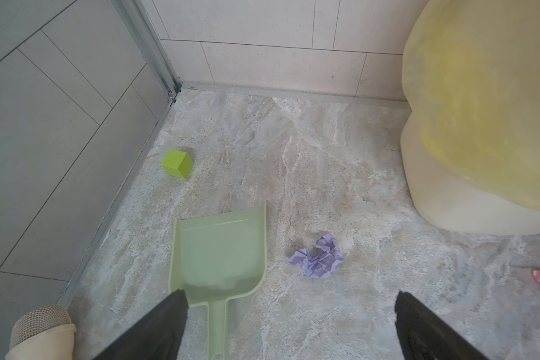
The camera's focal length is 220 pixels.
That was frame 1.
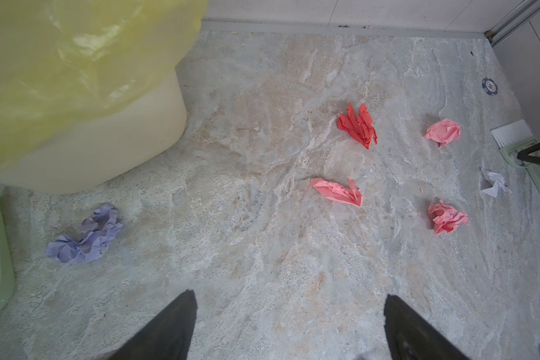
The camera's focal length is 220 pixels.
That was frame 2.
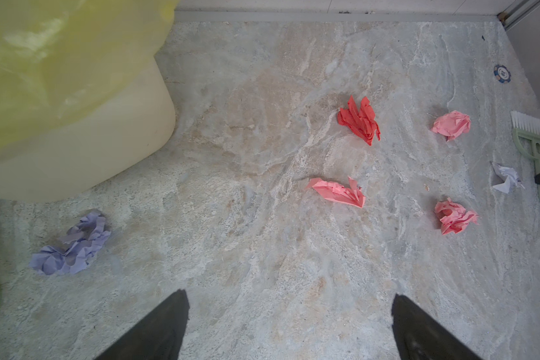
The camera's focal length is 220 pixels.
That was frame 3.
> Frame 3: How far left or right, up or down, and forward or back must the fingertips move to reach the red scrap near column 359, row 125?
0.111 m to the right, 0.005 m up, 0.269 m forward
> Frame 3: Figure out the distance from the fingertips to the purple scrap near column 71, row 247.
0.261 m
